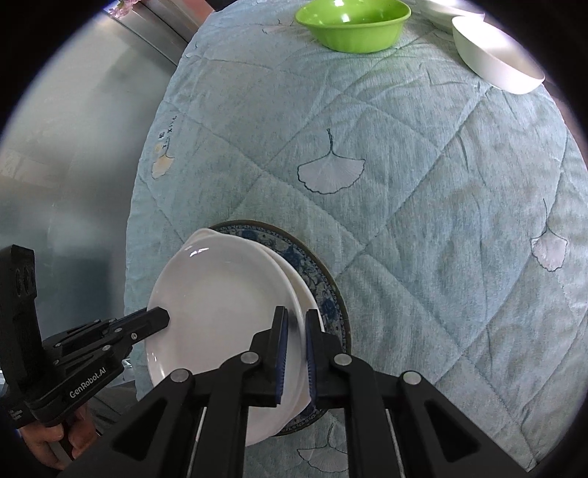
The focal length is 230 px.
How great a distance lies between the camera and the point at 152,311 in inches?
5.85

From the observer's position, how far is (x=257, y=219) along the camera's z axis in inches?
7.00

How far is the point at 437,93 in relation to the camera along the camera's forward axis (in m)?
0.13

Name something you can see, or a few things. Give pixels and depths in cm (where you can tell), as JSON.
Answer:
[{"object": "white bowl", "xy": [493, 61]}, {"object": "smaller white plate", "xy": [307, 295], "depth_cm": 12.7}, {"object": "blue patterned plate", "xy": [324, 278], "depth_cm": 14.1}, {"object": "green bowl", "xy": [353, 24]}, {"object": "quilted blue tablecloth", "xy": [422, 184], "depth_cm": 13.6}]

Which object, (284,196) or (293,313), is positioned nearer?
(293,313)

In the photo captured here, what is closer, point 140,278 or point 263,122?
point 263,122

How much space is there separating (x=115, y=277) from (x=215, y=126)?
0.60 metres

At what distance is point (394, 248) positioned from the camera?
0.14m

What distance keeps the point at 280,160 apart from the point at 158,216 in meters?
0.16

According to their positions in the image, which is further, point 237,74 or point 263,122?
point 237,74

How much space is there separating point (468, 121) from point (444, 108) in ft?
0.08

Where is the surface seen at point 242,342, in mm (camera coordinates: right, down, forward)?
(-38, 62, 146)

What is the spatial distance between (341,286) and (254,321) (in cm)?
6.3

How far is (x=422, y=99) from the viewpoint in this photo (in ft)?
0.45

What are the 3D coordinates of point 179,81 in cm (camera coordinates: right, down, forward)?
(-20.7, -30.6, 27.0)

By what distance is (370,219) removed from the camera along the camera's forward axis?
147mm

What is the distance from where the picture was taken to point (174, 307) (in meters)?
0.16

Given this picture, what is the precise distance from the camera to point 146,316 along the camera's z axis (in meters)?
0.14
